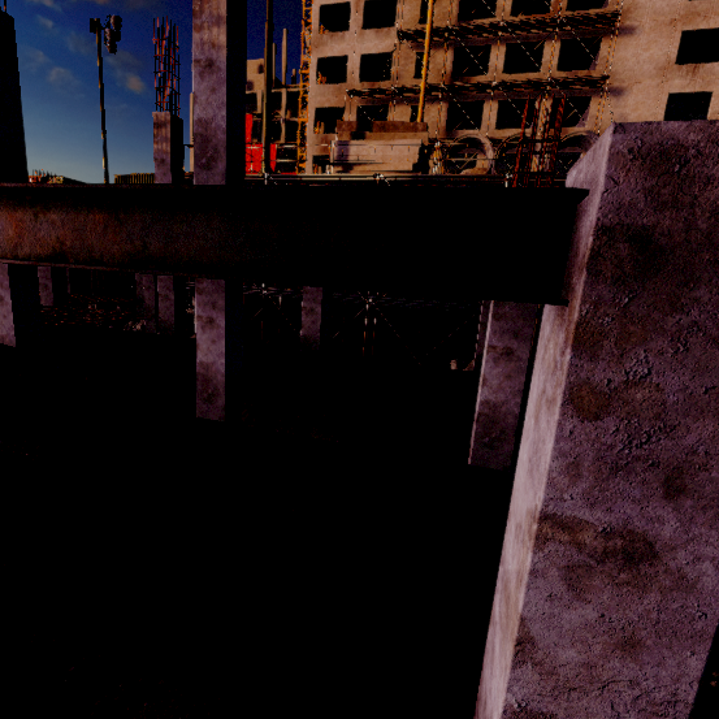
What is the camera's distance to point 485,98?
35554 mm

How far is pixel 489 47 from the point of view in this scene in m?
36.2

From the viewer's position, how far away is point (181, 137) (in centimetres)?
1290

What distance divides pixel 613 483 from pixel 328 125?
161 feet

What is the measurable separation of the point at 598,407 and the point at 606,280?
405 millimetres

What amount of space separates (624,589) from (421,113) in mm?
39140

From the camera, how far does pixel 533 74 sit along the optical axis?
113ft

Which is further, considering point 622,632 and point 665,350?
point 622,632

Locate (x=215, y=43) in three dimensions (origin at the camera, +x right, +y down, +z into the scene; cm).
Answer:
(-224, -486, 661)

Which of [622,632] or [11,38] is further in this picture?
[11,38]

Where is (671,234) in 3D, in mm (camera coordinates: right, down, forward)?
(906, -359, 1257)

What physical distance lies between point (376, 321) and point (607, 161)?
14864 mm

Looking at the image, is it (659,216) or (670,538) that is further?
(670,538)

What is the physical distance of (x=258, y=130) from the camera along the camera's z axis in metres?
65.3

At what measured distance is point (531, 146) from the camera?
619 cm

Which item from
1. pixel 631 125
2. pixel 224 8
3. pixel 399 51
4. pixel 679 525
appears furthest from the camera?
pixel 399 51

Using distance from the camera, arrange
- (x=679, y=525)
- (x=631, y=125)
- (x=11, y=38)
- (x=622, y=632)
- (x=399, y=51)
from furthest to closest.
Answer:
(x=399, y=51)
(x=11, y=38)
(x=622, y=632)
(x=679, y=525)
(x=631, y=125)

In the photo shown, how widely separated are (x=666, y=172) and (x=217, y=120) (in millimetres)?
7163

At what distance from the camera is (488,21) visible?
114 ft

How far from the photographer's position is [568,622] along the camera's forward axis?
150cm

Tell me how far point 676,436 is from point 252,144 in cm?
7245

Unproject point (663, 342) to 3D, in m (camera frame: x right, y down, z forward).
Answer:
(0.93, -0.05, 1.30)

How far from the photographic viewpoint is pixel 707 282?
1251mm
